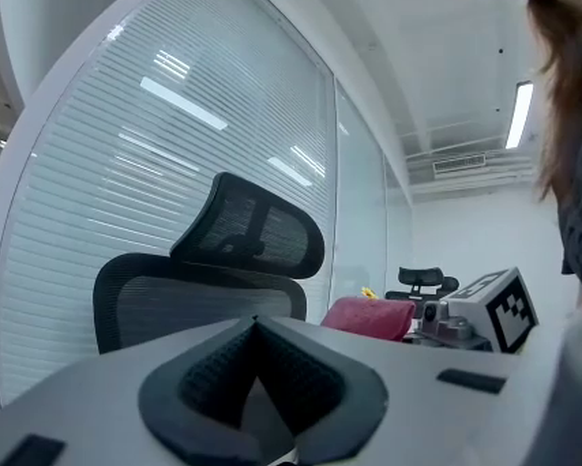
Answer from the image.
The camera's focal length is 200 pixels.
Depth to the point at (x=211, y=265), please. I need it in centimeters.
Depth: 35.2 centimeters.

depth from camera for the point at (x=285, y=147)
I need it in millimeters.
Looks like 758 millimeters.

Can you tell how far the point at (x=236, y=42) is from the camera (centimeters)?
Close to 56.8 centimeters.

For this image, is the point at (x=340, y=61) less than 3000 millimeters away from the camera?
yes

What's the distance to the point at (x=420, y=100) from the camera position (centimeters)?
Close to 244.4 centimeters.

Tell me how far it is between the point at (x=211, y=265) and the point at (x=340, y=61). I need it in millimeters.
I'd say 1886 millimeters.

